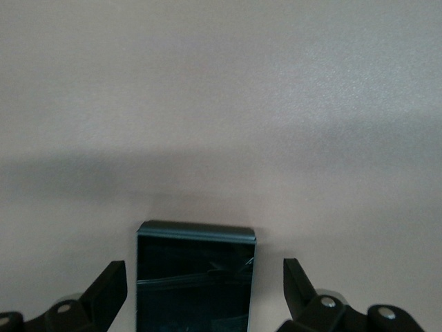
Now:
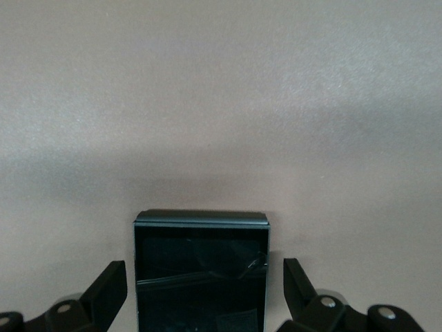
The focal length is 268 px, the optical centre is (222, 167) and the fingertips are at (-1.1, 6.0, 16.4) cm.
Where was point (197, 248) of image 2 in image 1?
[193, 255]
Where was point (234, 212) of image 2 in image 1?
[227, 227]
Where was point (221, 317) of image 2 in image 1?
[217, 321]
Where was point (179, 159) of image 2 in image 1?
[180, 176]
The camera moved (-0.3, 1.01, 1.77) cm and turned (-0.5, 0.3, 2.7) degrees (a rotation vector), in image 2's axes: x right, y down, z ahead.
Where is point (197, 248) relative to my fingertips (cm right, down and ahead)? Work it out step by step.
Match in image 1: (193, 255)
Lens distortion: small
With the camera's turn undone = (193, 255) rotated by (0.5, -0.3, -2.7) degrees = (196, 254)
Disparity in y = 254 - 248 = 6 px, too small to triangulate
Estimated depth: about 13.9 cm
Right of the camera = (x - centre x) * depth / focal length = (197 - 222) * 13.9 / 268 = -1.3 cm
Down from the camera = (y - centre y) * depth / focal length = (248 - 167) * 13.9 / 268 = 4.2 cm
From the fingertips = (right, down, depth) - fingertips = (-1.3, 4.2, 13.9) - (-1.1, 6.0, 16.4) = (-0.2, -1.8, -2.5) cm
Between the fingers? no
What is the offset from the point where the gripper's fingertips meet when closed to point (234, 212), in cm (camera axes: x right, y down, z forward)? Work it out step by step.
Match in image 1: (227, 227)
Lens distortion: small
With the camera's turn undone = (227, 227) rotated by (0.5, -0.3, -2.7) degrees = (228, 224)
Disparity in y = 224 - 212 = 12 px
Pixels from centre = 224 - 167 = 57 px
Depth = (focal length * move down - pixels from centre * move ahead) / disparity = (268 * 1.01 - 57 * 1.77) / 12 = (270.68 - 100.89) / 12 = 169.79 / 12 = 14.1 cm
Right of the camera = (x - centre x) * depth / focal length = (234 - 222) * 14.1 / 268 = 0.6 cm
Down from the camera = (y - centre y) * depth / focal length = (212 - 167) * 14.1 / 268 = 2.4 cm
From the fingertips = (right, down, depth) - fingertips = (0.6, 2.4, 14.1) - (-1.1, 6.0, 16.4) = (1.7, -3.6, -2.3) cm
Between the fingers? no
